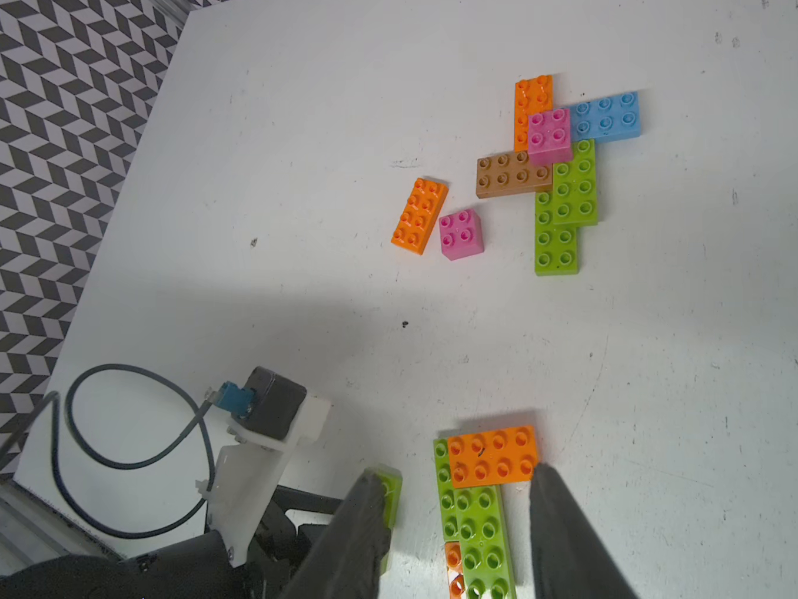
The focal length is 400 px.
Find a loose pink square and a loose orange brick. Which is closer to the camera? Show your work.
Loose pink square: at (460, 233), depth ≈ 31.2 cm
Loose orange brick: at (418, 215), depth ≈ 34.5 cm
Depths: 31.2 < 34.5
Closer to the camera: loose pink square
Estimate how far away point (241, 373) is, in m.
0.376
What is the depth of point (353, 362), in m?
0.334
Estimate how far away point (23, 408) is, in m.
0.552
